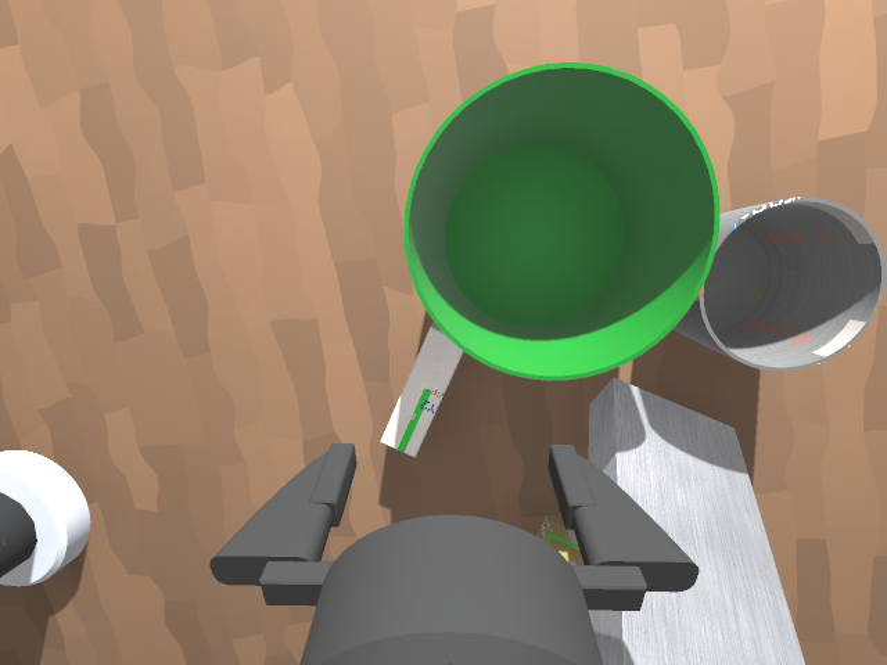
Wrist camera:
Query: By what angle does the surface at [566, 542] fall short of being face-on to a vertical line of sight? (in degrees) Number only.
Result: 90
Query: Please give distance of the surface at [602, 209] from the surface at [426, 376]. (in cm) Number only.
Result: 12.7
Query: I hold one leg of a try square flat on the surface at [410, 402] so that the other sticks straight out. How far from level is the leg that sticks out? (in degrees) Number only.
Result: 90
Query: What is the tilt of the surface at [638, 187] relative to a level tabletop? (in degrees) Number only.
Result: 82
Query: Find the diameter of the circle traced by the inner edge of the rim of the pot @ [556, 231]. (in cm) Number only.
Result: 10.9
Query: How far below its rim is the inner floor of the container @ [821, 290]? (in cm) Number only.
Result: 6.3
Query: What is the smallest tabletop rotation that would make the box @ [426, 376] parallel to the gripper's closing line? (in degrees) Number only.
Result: 66
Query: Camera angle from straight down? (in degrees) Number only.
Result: 11
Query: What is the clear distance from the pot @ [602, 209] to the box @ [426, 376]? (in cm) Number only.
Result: 1.1
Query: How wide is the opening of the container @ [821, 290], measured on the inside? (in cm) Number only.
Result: 6.4
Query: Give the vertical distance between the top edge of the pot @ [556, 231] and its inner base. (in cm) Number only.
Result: 7.6
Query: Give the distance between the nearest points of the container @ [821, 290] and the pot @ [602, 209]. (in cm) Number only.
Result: 0.5
